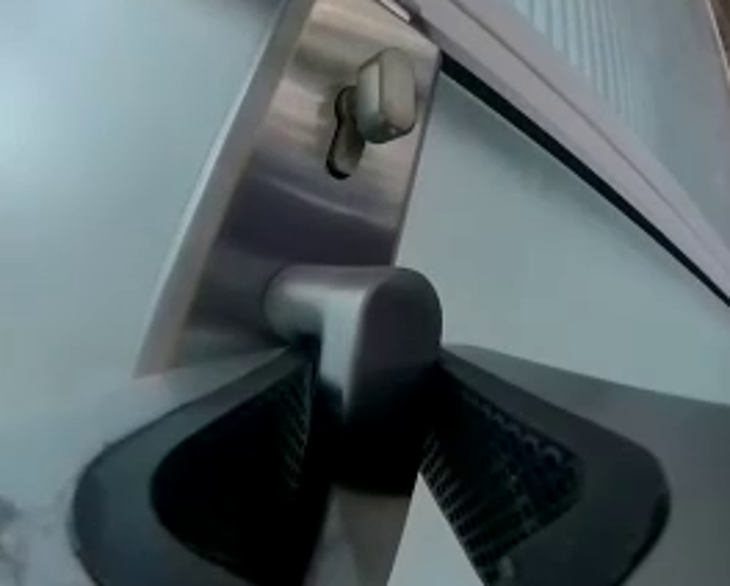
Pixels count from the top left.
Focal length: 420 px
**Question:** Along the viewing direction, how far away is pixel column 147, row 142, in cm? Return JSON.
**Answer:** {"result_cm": 13.6}

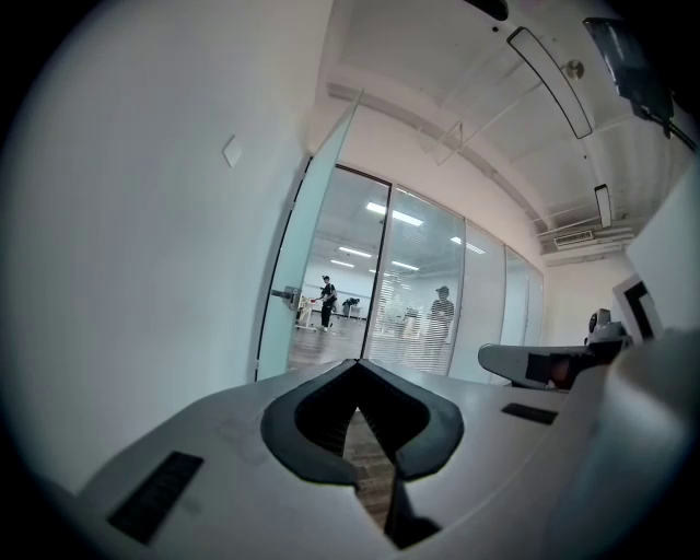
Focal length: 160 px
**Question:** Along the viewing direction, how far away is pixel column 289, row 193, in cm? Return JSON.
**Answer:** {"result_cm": 130.1}

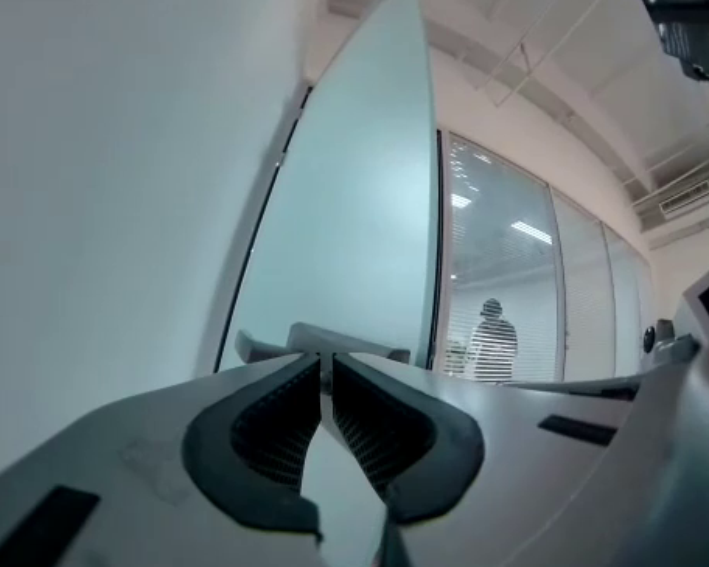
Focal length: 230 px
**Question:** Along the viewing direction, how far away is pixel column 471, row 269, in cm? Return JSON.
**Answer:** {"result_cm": 119.5}

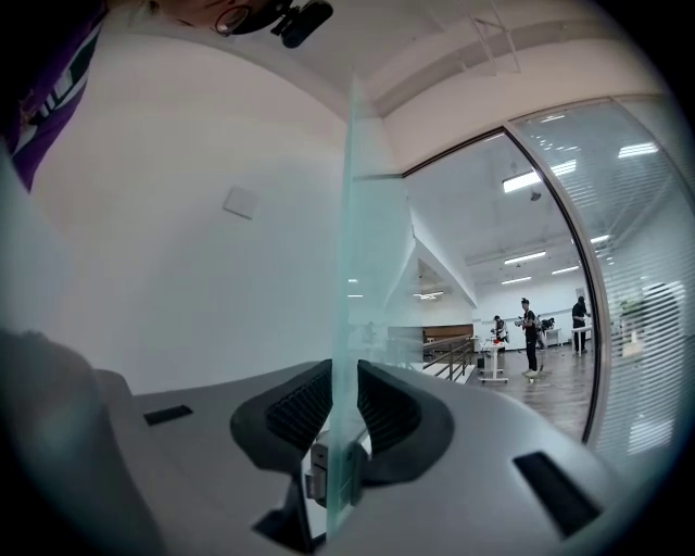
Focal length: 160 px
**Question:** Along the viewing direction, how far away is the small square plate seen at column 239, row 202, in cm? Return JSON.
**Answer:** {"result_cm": 40.3}

